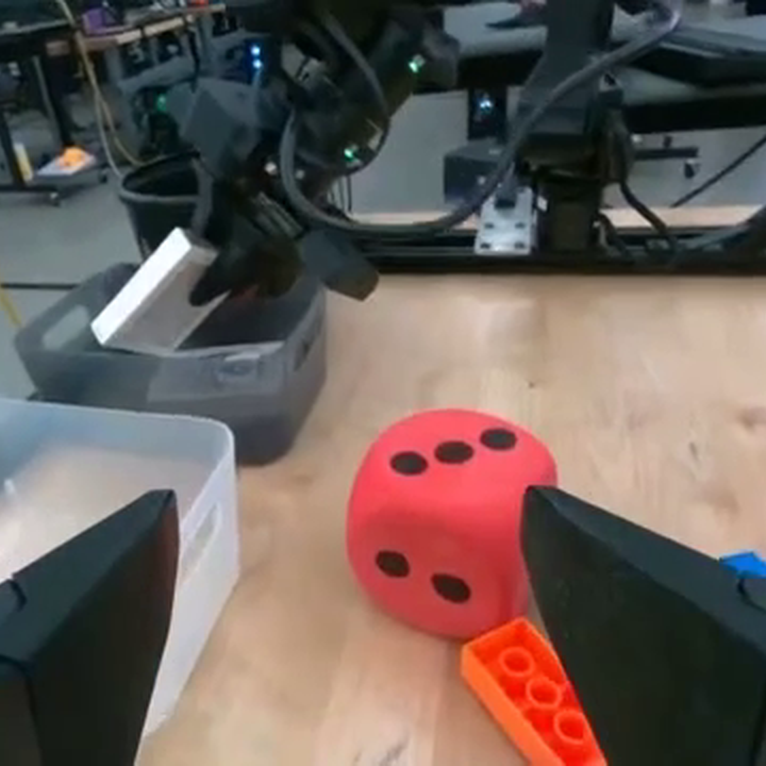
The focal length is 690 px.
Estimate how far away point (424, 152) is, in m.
3.479
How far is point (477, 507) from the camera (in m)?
0.282
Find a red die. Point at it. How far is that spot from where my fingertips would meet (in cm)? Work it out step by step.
Where the fingertips would meet: at (346, 511), depth ≈ 11.0 cm
Red die: at (454, 460), depth ≈ 30.5 cm
Ahead = object depth − fingertip depth = 30.5 − 11.0 = 19.5 cm
Right of the fingertips ≈ 6.6 cm
Down from the fingertips ≈ 1.2 cm
Distance = √(ahead² + right² + down²) = √(19.5² + 6.6² + 1.2²) = 20.6 cm
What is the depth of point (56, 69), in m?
4.085
